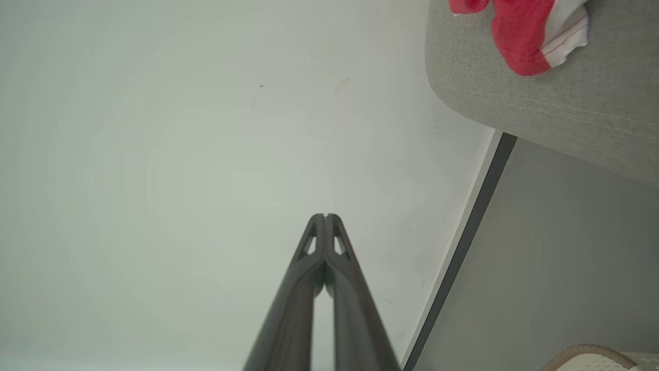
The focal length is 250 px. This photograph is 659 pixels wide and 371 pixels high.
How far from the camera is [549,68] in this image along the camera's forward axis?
0.506 feet

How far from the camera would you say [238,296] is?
2.239 feet

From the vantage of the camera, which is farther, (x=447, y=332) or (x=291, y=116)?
(x=447, y=332)

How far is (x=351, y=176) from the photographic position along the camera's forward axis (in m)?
0.602

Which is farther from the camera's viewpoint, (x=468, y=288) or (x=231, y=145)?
(x=468, y=288)

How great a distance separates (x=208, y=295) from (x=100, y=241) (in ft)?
1.028

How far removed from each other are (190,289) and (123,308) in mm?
265

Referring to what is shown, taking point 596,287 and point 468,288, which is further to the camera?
point 468,288

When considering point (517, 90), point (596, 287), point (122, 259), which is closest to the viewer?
point (517, 90)

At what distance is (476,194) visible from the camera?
0.629m

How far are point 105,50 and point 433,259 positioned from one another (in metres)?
0.924

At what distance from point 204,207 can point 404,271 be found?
583 mm

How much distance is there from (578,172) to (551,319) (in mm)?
289

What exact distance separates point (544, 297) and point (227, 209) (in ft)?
2.377

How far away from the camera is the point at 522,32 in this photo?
148 millimetres

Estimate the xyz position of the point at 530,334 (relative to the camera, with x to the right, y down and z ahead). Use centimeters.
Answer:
(43.1, 31.8, 50.8)

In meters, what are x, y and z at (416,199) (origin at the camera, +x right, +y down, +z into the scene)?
(0.224, 0.037, 0.633)

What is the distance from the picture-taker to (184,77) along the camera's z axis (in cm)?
49.7

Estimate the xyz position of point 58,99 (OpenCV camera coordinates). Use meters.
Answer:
(-0.572, -0.181, 0.499)

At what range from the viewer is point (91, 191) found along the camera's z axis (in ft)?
1.929

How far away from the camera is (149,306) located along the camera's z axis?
0.724m

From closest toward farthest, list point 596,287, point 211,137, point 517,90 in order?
point 517,90 → point 596,287 → point 211,137

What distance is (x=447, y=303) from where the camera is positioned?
80.6cm
